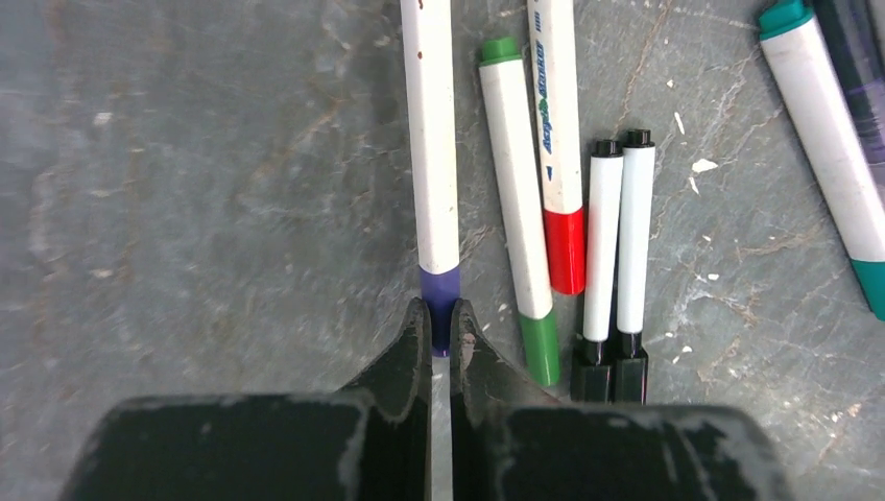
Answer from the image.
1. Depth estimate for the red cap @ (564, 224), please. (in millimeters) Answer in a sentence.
The red cap @ (564, 224) sits about 150 millimeters away.
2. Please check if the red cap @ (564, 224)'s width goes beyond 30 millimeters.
no
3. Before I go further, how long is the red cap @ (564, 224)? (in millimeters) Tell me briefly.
close to 29 millimeters
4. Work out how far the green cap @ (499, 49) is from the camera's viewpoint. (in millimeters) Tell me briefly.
Around 134 millimeters.
